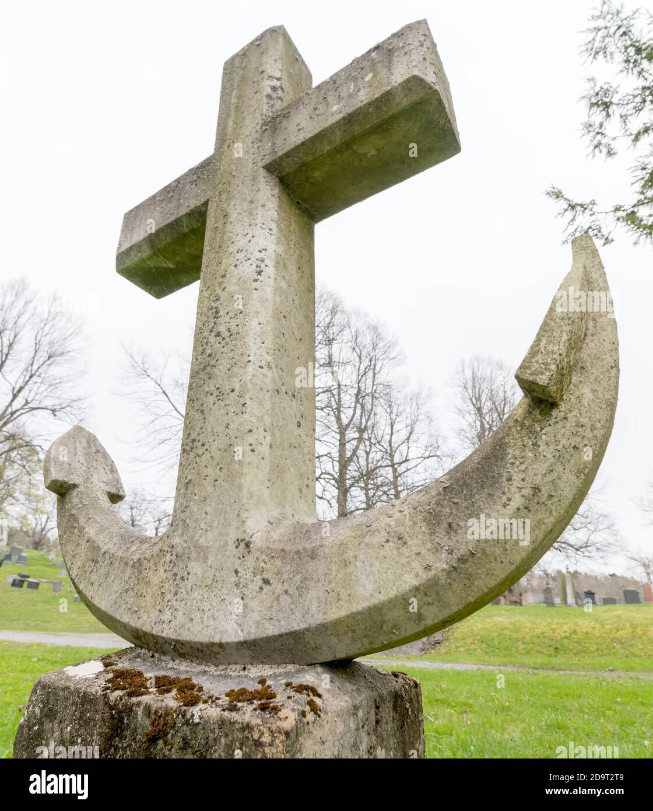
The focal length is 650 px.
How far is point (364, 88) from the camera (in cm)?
121.5
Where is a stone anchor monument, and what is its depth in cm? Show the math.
Location: (253, 453)
Edges: (236, 754), (406, 27)
Apparent size = √((406 − 236)² + (754 − 27)²) = 747 px
Physical size ≈ 115.8 cm
Distance = focal length × physical size ÷ apparent size = 650 × 115.8 ÷ 747 = 100.8 cm
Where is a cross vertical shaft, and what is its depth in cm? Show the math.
Location: (252, 318)
Edges: (244, 534), (268, 31)
Apparent size = √((268 − 244)² + (534 − 31)²) = 504 px
Physical size ≈ 92.1 cm
Distance = focal length × physical size ÷ apparent size = 650 × 92.1 ÷ 504 = 118.8 cm
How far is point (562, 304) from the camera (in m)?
0.864
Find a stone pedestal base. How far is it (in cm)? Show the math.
Location: (221, 709)
Edges: (27, 709), (422, 716)
Apparent size = √((422 − 27)² + (716 − 709)²) = 395 px
Physical size ≈ 53.2 cm
Distance = focal length × physical size ÷ apparent size = 650 × 53.2 ÷ 395 = 87.5 cm
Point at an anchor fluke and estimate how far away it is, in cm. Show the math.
Location: (560, 331)
Edges: (537, 399), (590, 238)
Apparent size = √((590 − 537)² + (399 − 238)²) = 169 px
Physical size ≈ 21.9 cm
Distance = focal length × physical size ÷ apparent size = 650 × 21.9 ÷ 169 = 84.2 cm
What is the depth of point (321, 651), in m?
0.896
